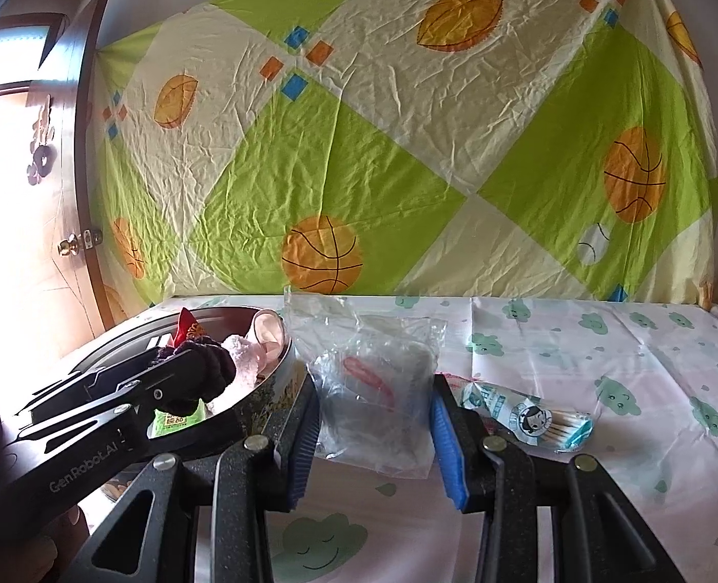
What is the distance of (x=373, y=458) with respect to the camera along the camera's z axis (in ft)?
0.362

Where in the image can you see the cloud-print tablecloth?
[652,384]

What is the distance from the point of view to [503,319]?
16.17 inches

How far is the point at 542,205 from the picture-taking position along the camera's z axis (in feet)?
1.367

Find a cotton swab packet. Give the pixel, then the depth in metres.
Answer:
(523, 415), 0.181 metres

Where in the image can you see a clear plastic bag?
(374, 389)

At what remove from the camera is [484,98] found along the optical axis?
0.369m

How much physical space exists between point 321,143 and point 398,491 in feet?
1.532

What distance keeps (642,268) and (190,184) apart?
0.859 m

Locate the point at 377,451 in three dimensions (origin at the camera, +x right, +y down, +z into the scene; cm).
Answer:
(0.7, 6.1, 11.0)

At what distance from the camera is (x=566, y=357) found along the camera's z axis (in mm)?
294

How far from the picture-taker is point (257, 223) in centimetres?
53.7

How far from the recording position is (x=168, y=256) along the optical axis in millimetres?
631

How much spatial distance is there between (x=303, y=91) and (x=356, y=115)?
105 mm

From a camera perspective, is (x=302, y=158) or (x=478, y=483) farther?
(x=302, y=158)

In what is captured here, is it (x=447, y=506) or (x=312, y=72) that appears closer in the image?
(x=447, y=506)

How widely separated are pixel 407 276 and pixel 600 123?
16.75 inches

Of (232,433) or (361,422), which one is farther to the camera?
(232,433)

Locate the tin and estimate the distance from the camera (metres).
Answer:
[272,389], 0.216 metres

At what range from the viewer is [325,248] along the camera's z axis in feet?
1.716

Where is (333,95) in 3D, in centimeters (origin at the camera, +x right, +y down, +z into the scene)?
(-4.2, -30.6, 42.3)
